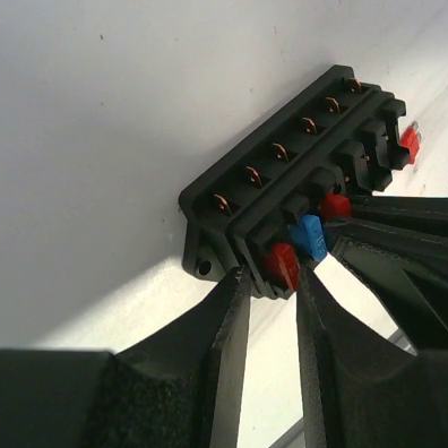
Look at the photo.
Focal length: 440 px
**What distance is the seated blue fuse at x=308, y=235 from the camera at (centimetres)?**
About 14.8 cm

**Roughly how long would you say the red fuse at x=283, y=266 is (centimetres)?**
About 1.6 cm

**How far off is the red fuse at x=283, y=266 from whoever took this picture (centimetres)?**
About 14.3 cm

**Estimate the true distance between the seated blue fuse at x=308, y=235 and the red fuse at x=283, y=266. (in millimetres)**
About 14 mm

